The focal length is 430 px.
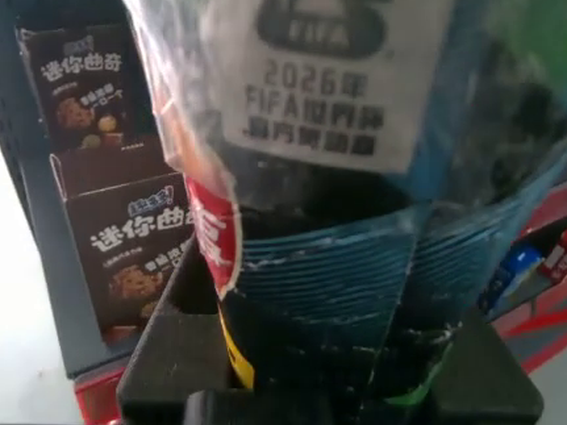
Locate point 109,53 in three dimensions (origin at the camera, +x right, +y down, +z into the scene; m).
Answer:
(-0.162, -0.148, 0.396)

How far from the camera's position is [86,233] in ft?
0.80

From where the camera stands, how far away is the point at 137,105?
0.44 m

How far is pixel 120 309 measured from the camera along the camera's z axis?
288mm

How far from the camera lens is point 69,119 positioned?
0.41m

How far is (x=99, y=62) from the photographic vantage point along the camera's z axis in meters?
0.39

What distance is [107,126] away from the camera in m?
0.43

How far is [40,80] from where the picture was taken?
37.6 centimetres

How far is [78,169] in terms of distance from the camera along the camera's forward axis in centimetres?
23.6

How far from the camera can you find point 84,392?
292 millimetres

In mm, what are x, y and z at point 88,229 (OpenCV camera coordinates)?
(-111, 10, 242)

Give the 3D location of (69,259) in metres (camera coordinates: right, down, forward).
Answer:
(-0.186, 0.041, 0.367)
